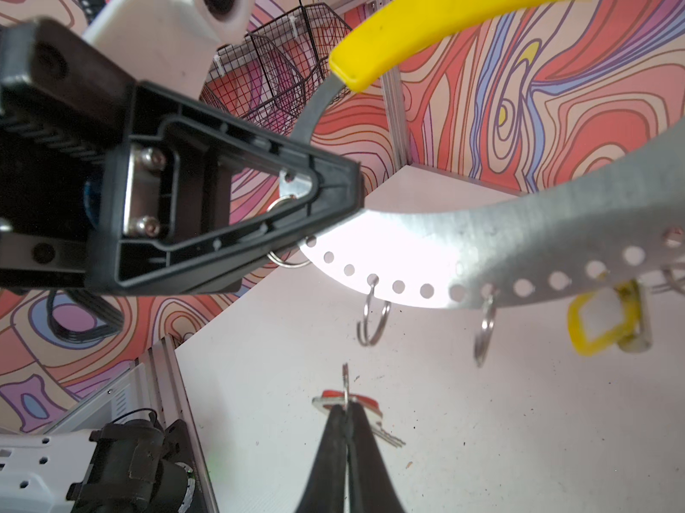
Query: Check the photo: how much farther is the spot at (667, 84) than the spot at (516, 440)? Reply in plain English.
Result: by 0.055 meters
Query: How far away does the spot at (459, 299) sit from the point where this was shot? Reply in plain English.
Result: Roughly 0.079 meters.
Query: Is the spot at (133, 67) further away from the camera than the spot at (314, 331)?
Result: nope
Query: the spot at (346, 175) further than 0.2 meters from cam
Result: nope
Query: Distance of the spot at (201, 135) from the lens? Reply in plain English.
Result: Close to 0.097 meters.
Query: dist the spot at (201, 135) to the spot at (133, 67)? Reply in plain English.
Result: Somewhere around 0.051 meters.
